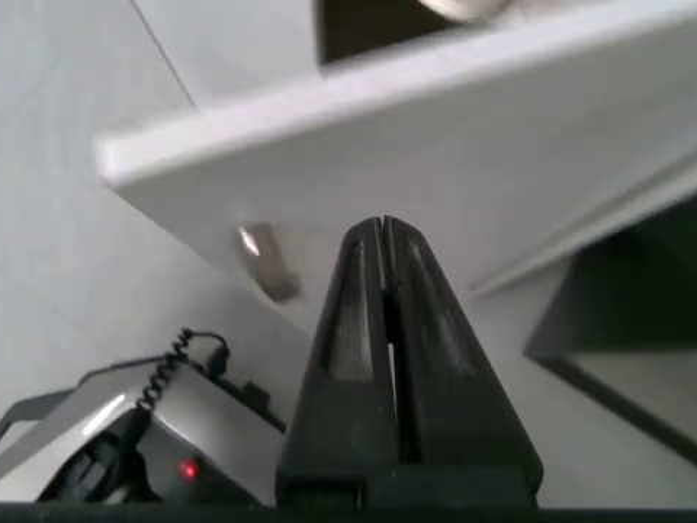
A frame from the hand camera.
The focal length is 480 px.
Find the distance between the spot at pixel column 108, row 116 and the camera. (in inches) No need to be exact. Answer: About 42 inches from the camera.
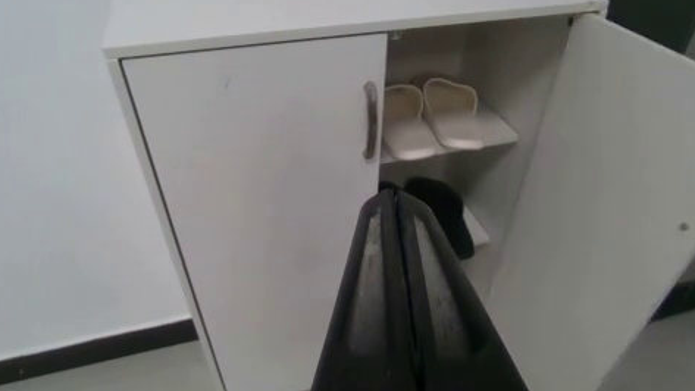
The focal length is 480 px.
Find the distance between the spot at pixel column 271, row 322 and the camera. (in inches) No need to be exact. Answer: About 29 inches from the camera.
